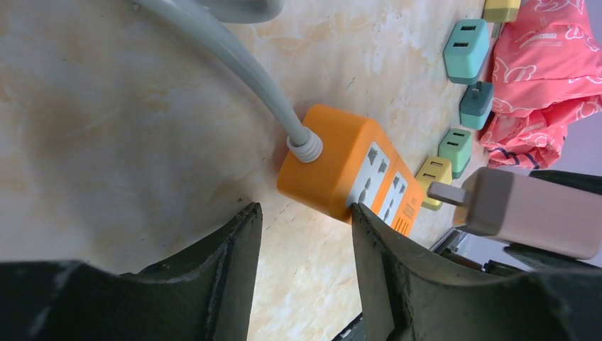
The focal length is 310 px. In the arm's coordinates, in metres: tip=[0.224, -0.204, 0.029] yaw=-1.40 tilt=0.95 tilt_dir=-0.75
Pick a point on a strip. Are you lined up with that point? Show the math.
Strip: pixel (341, 170)
Spot straight below the gripper: (305, 210)
Gap right in the image: about 0.003 m
Gap up in the image: about 0.024 m
Image right, in the arm's axes = (cos(yaw), sin(yaw)) = (cos(-1.40), sin(-1.40)) = (0.170, -0.985)
Image up, in the arm's axes = (-sin(yaw), cos(yaw)) = (0.985, 0.170)
Move = gap right * image right + gap up * image up = 0.003 * (0.170, -0.985) + 0.024 * (0.985, 0.170) = (0.024, 0.001) m
Goal = tip + move = (0.224, -0.204) + (0.024, 0.001) = (0.248, -0.203) m
Distance to move = sqrt(0.024^2 + 0.001^2) = 0.024 m
Lined up (within 0.02 m)? 0.024 >= 0.02, so no
